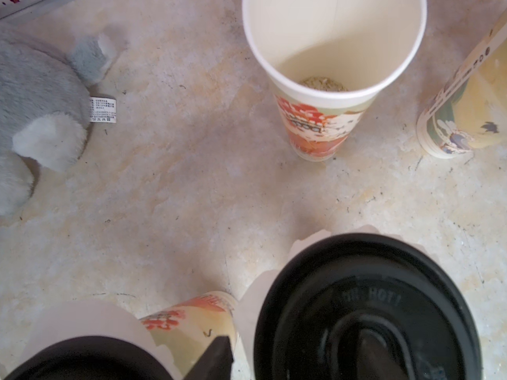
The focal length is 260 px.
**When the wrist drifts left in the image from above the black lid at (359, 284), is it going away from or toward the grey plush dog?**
toward

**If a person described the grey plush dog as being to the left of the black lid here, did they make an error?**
no

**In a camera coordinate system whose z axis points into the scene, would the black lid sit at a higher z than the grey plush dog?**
no

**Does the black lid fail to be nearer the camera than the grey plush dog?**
no

